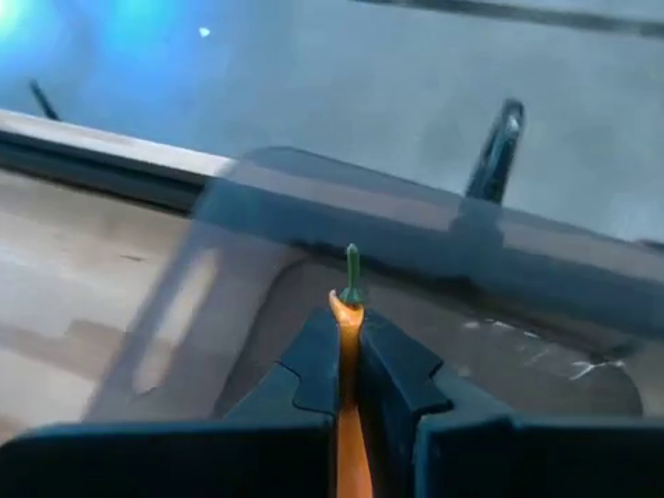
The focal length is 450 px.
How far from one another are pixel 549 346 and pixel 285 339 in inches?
4.84

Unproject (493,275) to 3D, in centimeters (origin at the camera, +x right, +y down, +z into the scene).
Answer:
(7.2, 1.2, 20.5)

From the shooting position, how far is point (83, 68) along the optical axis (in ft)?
5.20

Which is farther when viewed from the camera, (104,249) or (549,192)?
(549,192)

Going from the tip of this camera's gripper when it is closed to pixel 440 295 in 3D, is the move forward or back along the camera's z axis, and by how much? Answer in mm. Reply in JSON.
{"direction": "forward", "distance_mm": 111}

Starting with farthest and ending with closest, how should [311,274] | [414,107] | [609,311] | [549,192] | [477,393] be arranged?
1. [414,107]
2. [549,192]
3. [311,274]
4. [609,311]
5. [477,393]

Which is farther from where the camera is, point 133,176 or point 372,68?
point 372,68

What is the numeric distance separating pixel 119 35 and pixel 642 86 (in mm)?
1772

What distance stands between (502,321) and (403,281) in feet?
0.16

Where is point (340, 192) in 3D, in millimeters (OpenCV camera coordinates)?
(4, -26, 206)

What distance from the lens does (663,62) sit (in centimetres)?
139.0

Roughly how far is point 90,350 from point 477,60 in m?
1.51

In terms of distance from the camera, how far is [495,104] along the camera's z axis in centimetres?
136.7

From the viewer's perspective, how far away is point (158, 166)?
9.74 inches

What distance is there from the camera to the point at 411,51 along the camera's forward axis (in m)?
1.49

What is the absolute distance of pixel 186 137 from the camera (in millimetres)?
1412

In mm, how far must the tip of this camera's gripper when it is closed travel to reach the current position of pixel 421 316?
116

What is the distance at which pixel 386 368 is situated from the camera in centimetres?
7.4

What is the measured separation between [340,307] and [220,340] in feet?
0.44

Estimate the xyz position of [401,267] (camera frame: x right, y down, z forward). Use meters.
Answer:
(0.034, 0.009, 0.221)

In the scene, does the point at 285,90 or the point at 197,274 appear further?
the point at 285,90

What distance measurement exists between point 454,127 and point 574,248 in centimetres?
124.9

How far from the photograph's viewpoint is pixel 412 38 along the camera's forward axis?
4.965 ft

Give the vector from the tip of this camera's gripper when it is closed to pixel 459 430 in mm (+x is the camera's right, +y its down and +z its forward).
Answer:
(9, 1, -60)

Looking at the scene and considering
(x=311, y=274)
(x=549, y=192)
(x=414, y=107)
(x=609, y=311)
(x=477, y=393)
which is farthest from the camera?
(x=414, y=107)

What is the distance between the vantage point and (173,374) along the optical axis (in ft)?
0.71

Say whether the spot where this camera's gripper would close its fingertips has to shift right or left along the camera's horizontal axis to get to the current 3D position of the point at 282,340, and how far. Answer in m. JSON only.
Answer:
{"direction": "left", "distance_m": 0.030}
